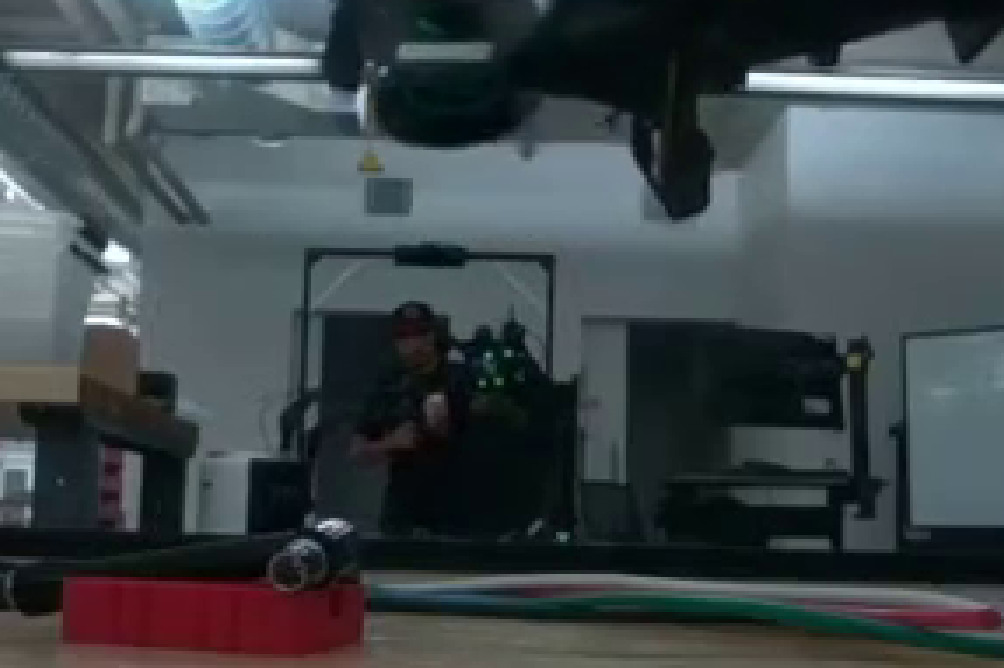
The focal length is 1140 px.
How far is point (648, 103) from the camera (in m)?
0.465
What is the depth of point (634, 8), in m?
0.435
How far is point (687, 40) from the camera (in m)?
0.463
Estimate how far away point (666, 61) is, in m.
0.474
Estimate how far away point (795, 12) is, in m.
0.451
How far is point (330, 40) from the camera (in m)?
0.541
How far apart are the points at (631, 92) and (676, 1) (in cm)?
3.8
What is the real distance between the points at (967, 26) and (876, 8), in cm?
4.6
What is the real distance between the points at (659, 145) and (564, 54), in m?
0.084
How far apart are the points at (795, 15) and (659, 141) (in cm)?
8.3
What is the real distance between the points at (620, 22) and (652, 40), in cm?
1.5
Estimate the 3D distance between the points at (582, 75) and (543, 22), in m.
0.026
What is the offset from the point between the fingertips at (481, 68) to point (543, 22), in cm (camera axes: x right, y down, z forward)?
2.5, -1.6, -0.7
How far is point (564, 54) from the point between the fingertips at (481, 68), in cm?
3.5
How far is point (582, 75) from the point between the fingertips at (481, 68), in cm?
4.1
